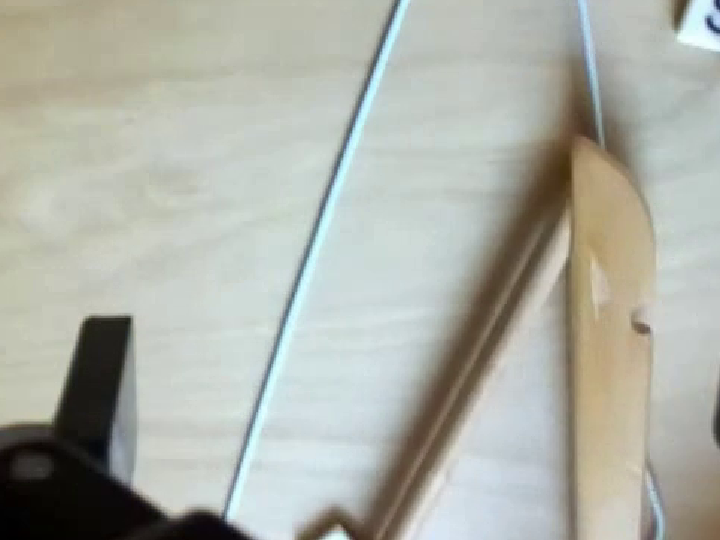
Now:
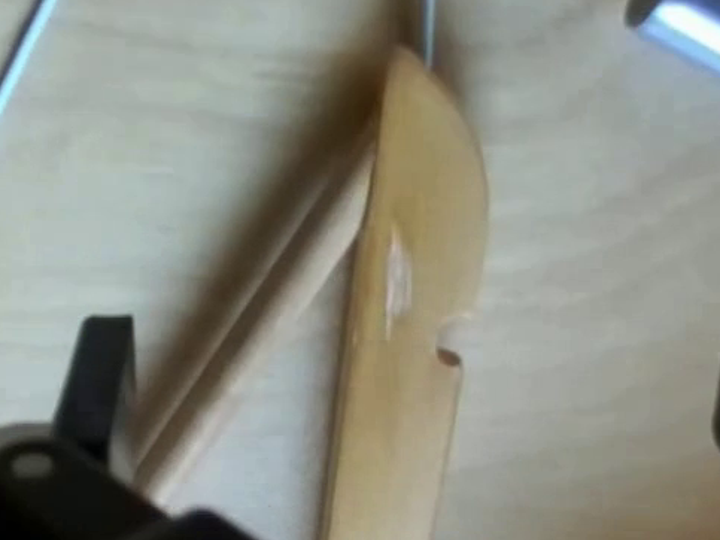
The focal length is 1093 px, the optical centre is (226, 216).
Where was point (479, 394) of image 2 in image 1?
[668, 349]
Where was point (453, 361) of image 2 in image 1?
[645, 330]
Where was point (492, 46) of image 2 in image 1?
[645, 122]
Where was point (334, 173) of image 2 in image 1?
[548, 218]
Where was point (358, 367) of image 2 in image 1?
[582, 340]
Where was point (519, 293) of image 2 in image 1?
[691, 278]
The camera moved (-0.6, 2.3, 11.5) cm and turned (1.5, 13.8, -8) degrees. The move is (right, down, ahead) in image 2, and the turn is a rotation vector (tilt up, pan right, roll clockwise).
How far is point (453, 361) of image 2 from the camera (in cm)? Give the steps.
Match in image 1: (645, 330)
Lens distortion: small
Corrected for the turn = (645, 330) rotated by (-1.5, -13.8, 8) degrees = (345, 388)
Disparity in x = 345 - 453 = -108 px
Pixels from centre = 345 - 226 = 119 px
Depth = (focal length * move right - pixels from centre * move ahead) / disparity = (1093 * (-0.6) - 119 * 11.5) / (-108) = (-655.8 - 1368.5) / (-108) = -2024.3 / (-108) = 18.7 cm
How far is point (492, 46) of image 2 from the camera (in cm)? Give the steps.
Match in image 1: (645, 122)
Lens distortion: small
Corrected for the turn = (645, 122) rotated by (-1.5, -13.8, 8) degrees = (370, 193)
Disparity in y = 193 - 46 = 147 px
Pixels from centre = 193 - 216 = -23 px
Depth = (focal length * move down - pixels from centre * move ahead) / disparity = (1093 * 2.3 - (-23) * 11.5) / 147 = (2513.9 - (-264.5)) / 147 = 2778.4 / 147 = 18.9 cm
